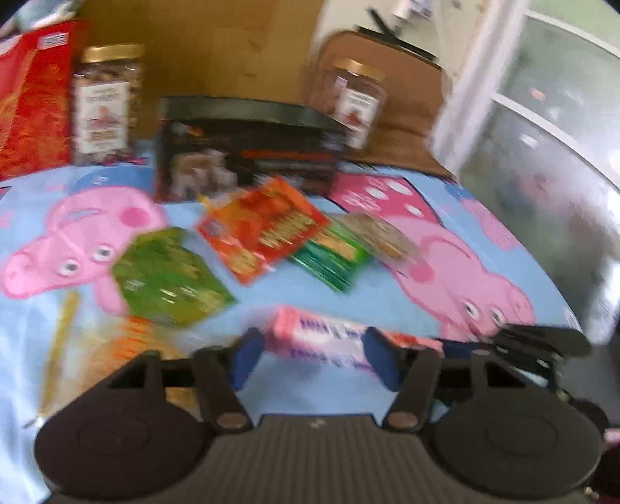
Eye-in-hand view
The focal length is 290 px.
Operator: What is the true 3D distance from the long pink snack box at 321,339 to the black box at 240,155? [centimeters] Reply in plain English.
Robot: Roughly 18.9 cm.
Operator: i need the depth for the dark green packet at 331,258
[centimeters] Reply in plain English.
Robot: Roughly 22.3 cm.
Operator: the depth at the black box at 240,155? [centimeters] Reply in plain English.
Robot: Around 25.0 cm.
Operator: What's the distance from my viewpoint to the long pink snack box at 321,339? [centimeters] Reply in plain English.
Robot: Depth: 15.2 cm.
